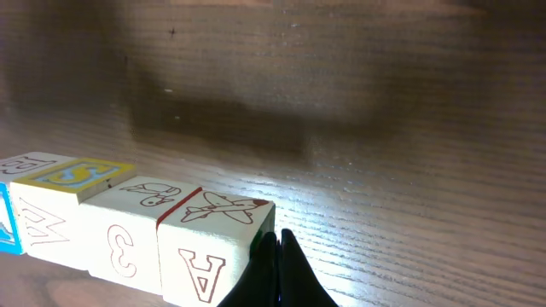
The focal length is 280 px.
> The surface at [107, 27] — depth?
Roughly 0.181 metres.
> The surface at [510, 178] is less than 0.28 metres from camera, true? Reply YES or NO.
YES.
